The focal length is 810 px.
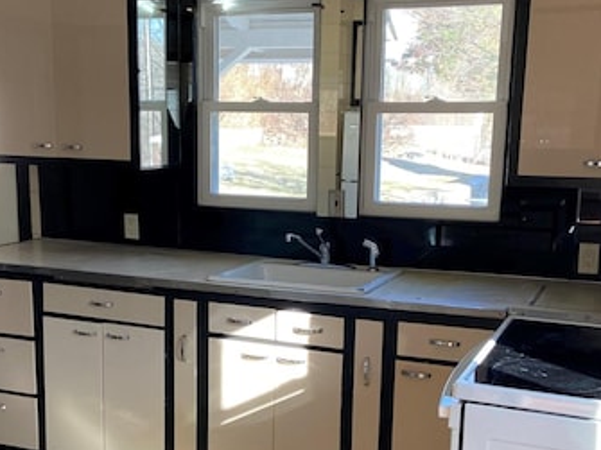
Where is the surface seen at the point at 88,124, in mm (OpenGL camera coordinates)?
(-892, 420, -3438)

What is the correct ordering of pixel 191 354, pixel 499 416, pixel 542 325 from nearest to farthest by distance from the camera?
pixel 499 416, pixel 542 325, pixel 191 354

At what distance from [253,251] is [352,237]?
1.52ft

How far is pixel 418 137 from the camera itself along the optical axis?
3.31 meters

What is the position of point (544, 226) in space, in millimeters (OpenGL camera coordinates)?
(924, -10, -3118)

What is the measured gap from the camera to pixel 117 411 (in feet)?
10.7

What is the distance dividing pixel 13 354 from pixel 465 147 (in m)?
2.07

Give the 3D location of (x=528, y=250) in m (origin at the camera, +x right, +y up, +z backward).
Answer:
(0.87, -0.10, -3.15)

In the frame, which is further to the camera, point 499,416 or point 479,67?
point 479,67

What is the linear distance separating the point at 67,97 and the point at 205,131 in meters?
0.61

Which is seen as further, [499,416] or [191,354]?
[191,354]

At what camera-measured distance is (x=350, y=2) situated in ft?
10.9

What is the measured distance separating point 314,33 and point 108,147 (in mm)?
978

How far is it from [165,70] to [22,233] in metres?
1.19

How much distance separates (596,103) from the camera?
268 centimetres

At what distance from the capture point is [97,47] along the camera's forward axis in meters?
3.39

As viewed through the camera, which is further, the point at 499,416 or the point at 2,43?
the point at 2,43

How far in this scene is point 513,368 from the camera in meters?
2.00

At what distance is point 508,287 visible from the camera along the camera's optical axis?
2980mm

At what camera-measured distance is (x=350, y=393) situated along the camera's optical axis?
2.86 m

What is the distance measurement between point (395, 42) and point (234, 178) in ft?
3.01

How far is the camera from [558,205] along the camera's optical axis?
3.10 meters

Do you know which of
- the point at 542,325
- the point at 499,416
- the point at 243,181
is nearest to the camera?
the point at 499,416
